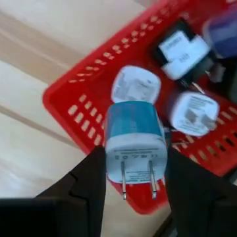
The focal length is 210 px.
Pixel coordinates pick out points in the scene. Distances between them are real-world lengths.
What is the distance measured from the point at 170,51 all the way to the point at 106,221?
0.182 metres

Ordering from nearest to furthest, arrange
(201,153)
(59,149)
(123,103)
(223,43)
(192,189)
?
(192,189) → (123,103) → (223,43) → (201,153) → (59,149)

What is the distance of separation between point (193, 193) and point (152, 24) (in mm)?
120

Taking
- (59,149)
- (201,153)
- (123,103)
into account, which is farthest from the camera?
(59,149)

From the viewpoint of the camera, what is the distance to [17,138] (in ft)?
0.645

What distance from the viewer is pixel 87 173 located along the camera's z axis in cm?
7.5

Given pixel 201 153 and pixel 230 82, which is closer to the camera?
pixel 230 82

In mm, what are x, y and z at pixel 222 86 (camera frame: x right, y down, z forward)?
(76, -24, 156)

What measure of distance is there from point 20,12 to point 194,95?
146 millimetres

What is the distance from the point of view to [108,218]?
8.91 inches

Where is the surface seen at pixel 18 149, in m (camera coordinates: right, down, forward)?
(-0.094, 0.029, 0.200)

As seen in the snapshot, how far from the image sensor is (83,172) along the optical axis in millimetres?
76

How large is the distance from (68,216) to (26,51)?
0.162m

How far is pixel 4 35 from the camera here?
169 mm

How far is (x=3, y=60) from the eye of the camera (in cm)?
17.5

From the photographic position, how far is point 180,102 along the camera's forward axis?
15.0cm

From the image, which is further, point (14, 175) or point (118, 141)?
point (14, 175)

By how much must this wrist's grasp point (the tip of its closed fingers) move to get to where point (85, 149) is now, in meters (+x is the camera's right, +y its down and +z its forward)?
(-0.030, 0.000, 0.028)

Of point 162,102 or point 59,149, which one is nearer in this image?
point 162,102

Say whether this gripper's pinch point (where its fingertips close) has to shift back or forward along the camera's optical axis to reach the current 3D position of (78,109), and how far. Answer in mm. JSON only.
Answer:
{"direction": "forward", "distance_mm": 44}

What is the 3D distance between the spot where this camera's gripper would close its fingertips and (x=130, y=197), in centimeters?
5.2

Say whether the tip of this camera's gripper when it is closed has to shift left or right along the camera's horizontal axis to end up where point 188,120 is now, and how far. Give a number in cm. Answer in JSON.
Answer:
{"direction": "right", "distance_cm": 4.1}

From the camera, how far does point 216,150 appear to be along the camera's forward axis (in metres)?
0.159

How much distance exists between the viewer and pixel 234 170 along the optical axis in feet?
0.657

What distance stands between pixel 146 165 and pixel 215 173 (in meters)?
0.072

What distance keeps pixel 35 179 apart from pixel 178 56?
173 mm

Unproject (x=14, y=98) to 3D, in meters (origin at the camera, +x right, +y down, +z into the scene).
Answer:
(-0.091, -0.018, 0.185)
